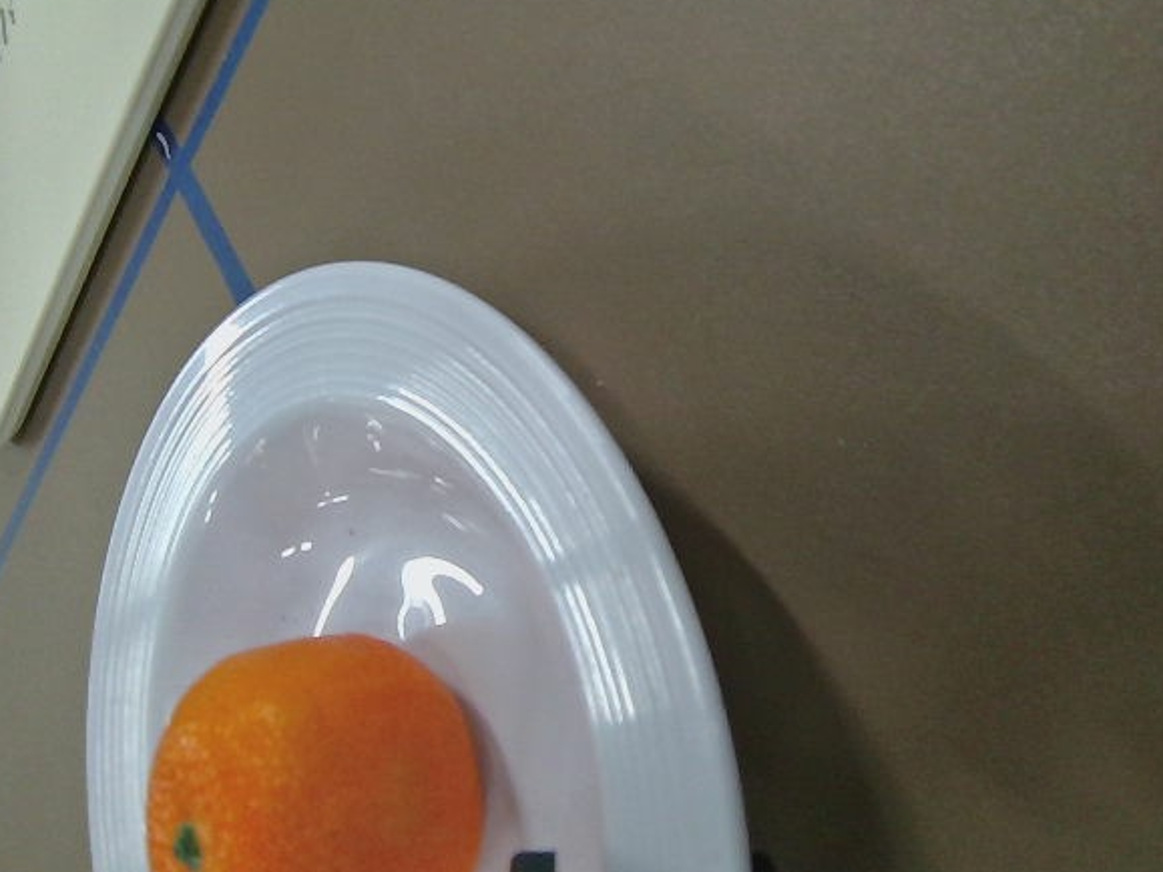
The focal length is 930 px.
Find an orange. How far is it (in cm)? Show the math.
Location: (314, 768)
Edges: (155, 760), (481, 760)
Size in pixels = 481 − 155 = 326 px
True size ≈ 6.2 cm
Distance from the camera = focal length × true size ÷ size in pixels = 930 × 6.2 ÷ 326 = 17.7 cm
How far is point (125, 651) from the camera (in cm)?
25.8
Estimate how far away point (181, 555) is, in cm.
24.4
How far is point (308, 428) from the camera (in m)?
0.215
